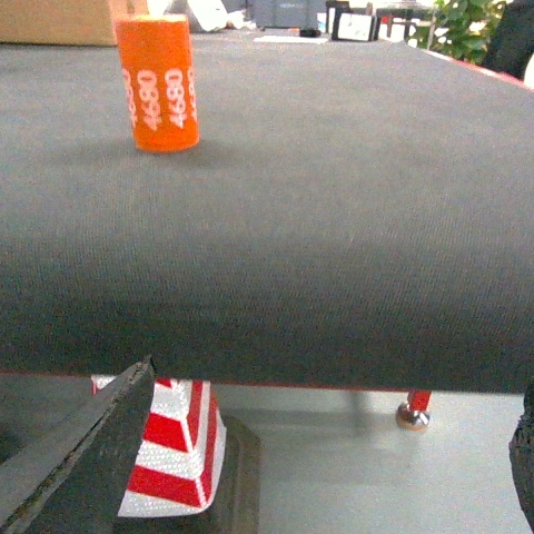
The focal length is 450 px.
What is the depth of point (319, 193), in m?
0.254
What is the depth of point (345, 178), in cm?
27.6
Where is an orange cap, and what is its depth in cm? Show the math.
Location: (154, 43)
Endpoints: (125, 86), (193, 79)
Size in the image = sqrt((193 - 125)^2 + (86 - 79)^2) = 68 px
True size ≈ 4.4 cm
Distance from the camera = focal length * true size / size in the image = 450 * 4.4 / 68 = 29.1 cm
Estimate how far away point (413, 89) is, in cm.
57.8
